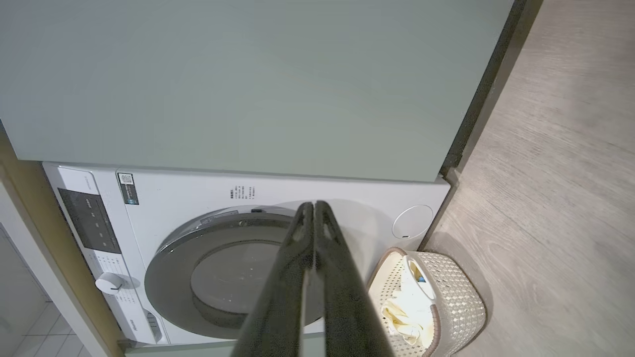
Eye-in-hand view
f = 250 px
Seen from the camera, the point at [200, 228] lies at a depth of 46 cm.
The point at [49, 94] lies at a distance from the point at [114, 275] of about 40 cm.
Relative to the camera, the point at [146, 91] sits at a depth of 35 cm.
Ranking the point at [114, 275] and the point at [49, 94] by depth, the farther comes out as the point at [114, 275].
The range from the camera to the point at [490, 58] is 44 cm.
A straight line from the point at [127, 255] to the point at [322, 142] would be 47 cm long.
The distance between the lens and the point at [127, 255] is 50 cm.
